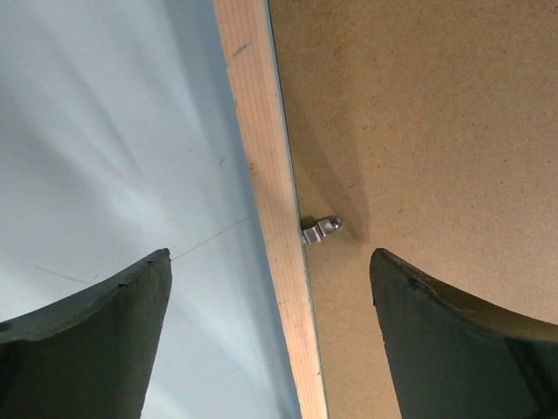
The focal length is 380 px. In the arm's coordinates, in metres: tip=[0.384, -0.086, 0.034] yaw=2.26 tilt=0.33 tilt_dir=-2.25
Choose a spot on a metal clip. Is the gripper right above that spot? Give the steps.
Metal clip: pixel (326, 226)
Going straight down, the gripper lands at: (270, 255)
Offset right in the picture ≈ 0.022 m
Offset up in the picture ≈ 0.008 m
Picture right, in the arm's axes = (cos(yaw), sin(yaw)) = (cos(2.26), sin(2.26)) = (-0.636, 0.772)
Picture up, in the arm's axes = (-sin(yaw), cos(yaw)) = (-0.772, -0.636)
Move = offset right * picture right + offset up * picture up = 0.022 * (-0.636, 0.772) + 0.008 * (-0.772, -0.636) = (-0.020, 0.012) m
Goal = tip + move = (0.384, -0.086) + (-0.020, 0.012) = (0.364, -0.074) m
Distance to move = sqrt((-0.020)^2 + 0.012^2) = 0.023 m
Lined up (within 0.02 m)? 0.023 >= 0.02, so no
